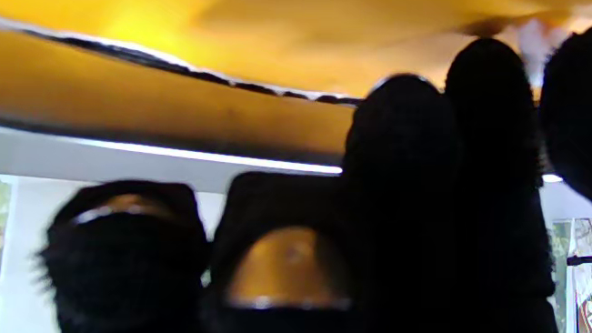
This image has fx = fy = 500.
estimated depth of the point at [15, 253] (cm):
36.7
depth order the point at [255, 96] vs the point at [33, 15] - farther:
point at [255, 96]
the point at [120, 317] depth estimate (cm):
7.6
